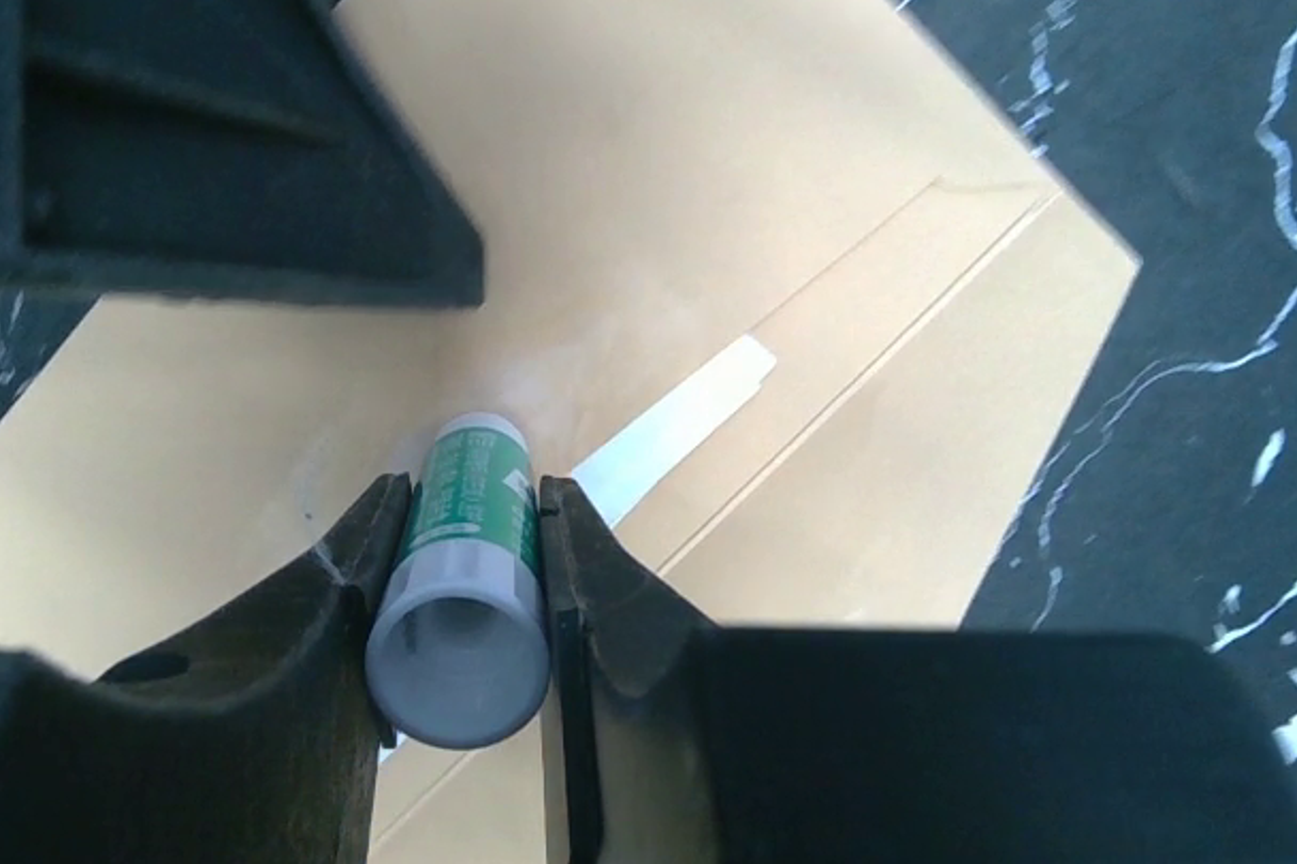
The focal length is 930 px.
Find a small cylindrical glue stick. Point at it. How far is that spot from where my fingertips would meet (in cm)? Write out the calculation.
Where the fingertips would meet: pixel (473, 496), depth ≈ 14.9 cm
Small cylindrical glue stick: pixel (466, 581), depth ≈ 10.0 cm
Ahead = object depth - fingertip depth = 10.0 - 14.9 = -4.9 cm
Right of the fingertips ≈ 0.2 cm
Down from the fingertips ≈ 0.3 cm
Total distance = sqrt(ahead^2 + right^2 + down^2) = sqrt((-4.9)^2 + 0.2^2 + 0.3^2) = 4.9 cm
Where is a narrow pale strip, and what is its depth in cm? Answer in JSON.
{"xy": [677, 423], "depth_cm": 16.7}
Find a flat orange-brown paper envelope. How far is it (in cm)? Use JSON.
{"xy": [683, 122], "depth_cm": 15.4}
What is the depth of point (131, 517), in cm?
17.4
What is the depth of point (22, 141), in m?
0.100
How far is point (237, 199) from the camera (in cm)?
12.0
